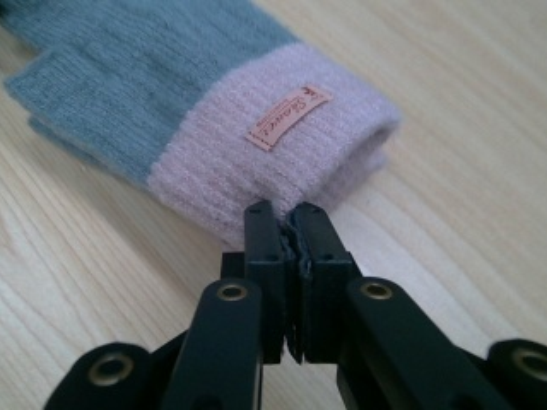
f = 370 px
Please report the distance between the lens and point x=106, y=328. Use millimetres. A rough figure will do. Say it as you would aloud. One hundred twenty-five millimetres.
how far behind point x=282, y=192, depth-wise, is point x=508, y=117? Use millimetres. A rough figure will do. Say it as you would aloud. Ninety-nine millimetres.
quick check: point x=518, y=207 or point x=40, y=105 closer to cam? Point x=40, y=105.
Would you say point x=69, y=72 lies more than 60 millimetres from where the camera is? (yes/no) Yes.
